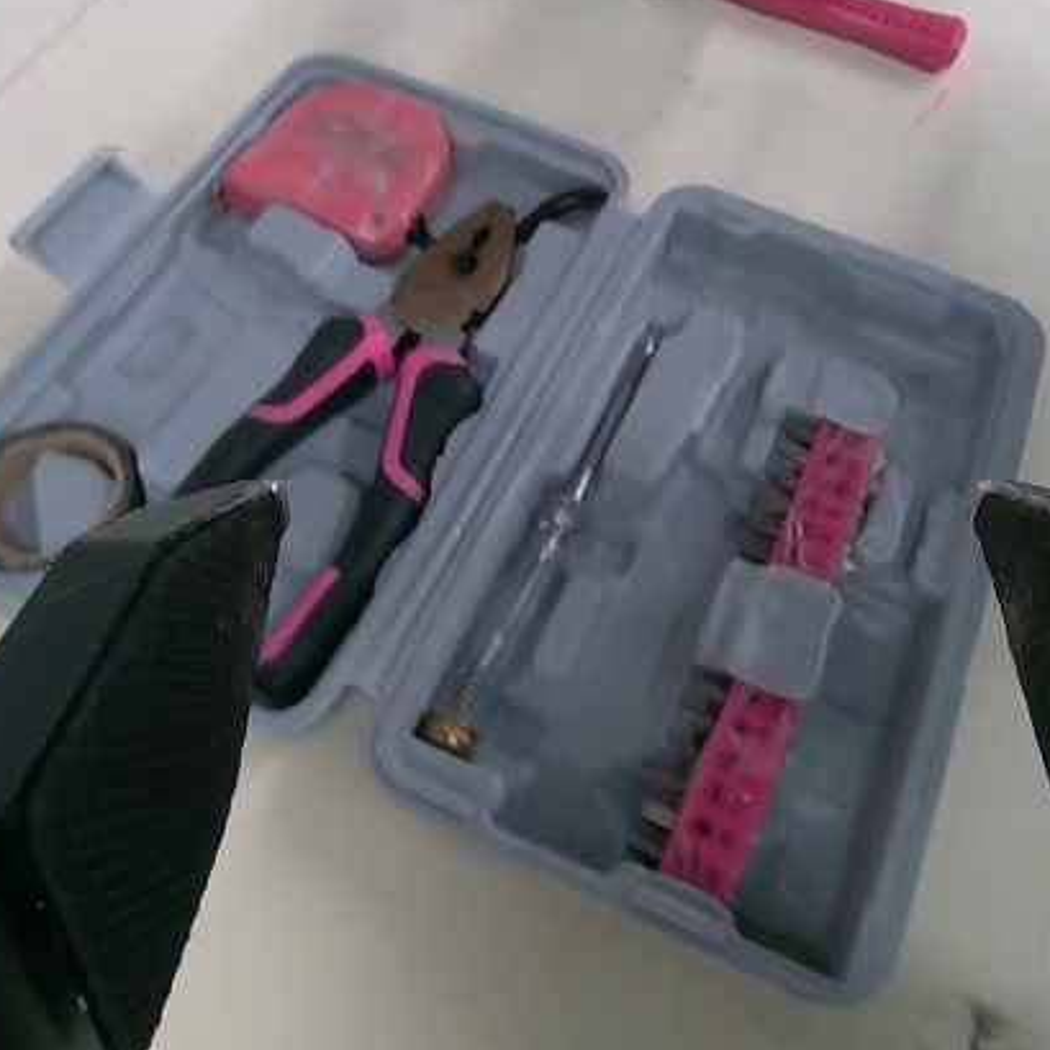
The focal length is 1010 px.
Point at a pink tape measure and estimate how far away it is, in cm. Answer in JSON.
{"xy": [360, 155], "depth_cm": 30.1}
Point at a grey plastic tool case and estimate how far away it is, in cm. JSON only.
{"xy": [193, 304], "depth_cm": 28.2}
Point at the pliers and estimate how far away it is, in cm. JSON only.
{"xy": [412, 342], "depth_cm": 27.9}
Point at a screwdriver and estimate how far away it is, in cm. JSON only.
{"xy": [530, 578], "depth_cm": 24.4}
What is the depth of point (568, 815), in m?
0.219
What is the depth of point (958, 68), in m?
0.374
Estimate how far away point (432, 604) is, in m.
0.234
